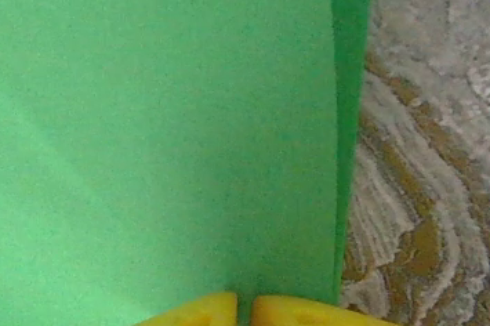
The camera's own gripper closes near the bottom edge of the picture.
Is the green sheet at pixel column 93, row 55 inside 100mm of the manipulator's finger tips? Write 1 for yes and 0 for no.
1

